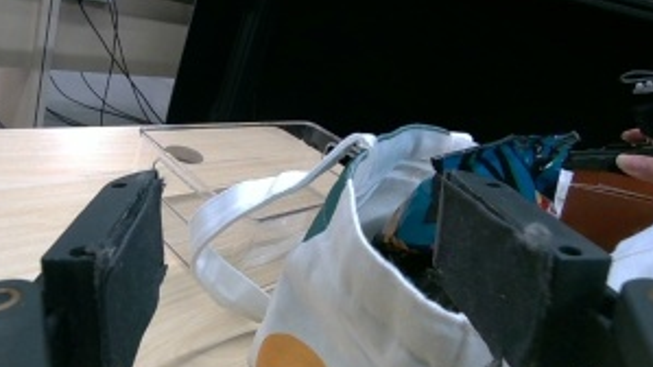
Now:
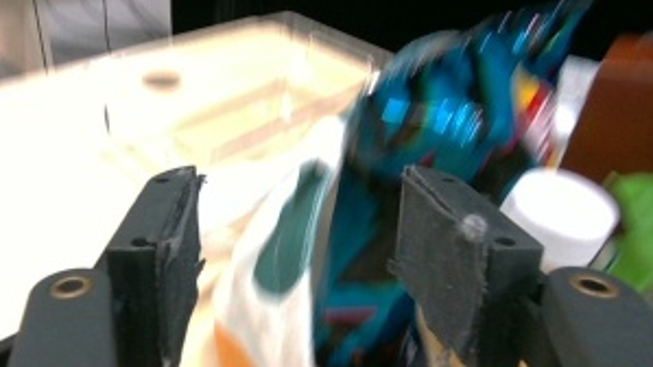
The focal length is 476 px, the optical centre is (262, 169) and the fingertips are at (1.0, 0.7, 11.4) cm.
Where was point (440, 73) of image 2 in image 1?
[480, 162]
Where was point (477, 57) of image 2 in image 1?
[504, 157]
